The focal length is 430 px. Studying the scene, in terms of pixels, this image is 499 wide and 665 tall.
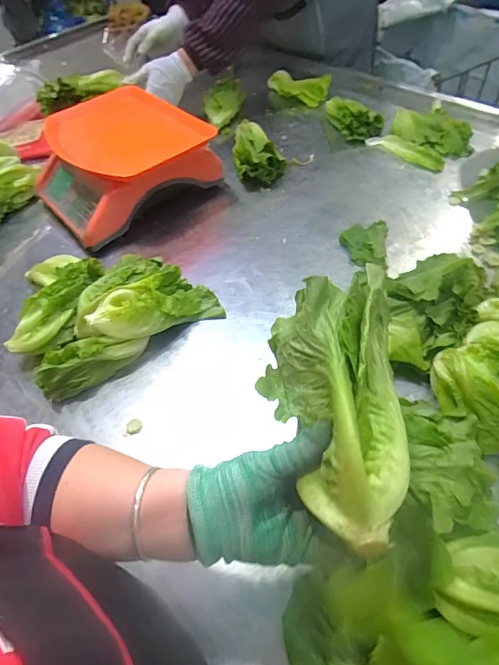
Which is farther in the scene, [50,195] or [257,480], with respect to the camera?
[50,195]

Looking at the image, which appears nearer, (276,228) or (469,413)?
(469,413)

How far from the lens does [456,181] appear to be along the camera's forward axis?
801mm

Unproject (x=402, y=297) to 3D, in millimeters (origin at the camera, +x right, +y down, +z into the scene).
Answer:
(196, -45, 552)

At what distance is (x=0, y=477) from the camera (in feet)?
0.947

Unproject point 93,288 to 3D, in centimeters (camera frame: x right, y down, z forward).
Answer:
(-22.9, -6.5, 63.1)

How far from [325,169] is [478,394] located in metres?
0.567

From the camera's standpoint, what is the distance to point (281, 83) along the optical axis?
1079mm

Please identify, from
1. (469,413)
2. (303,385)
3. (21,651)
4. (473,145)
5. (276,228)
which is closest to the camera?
(21,651)

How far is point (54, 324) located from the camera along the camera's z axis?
60.5 cm

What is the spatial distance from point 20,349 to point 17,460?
0.319 m

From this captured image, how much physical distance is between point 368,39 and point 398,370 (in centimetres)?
104.9

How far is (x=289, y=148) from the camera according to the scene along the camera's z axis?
93.1 centimetres

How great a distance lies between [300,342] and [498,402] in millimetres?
258

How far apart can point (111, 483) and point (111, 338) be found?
0.958 ft

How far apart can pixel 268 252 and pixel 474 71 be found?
1223 millimetres

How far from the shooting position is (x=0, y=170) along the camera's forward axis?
83.3 cm

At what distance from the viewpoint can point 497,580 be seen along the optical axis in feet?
1.132

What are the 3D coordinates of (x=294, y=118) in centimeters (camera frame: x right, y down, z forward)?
(11.0, -52.2, 104.7)

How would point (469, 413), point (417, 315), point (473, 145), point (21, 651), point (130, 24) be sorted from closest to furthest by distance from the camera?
1. point (21, 651)
2. point (469, 413)
3. point (417, 315)
4. point (473, 145)
5. point (130, 24)

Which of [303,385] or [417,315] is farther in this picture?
[417,315]

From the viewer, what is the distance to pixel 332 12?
1.120 m

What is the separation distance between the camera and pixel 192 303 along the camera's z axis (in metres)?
0.636
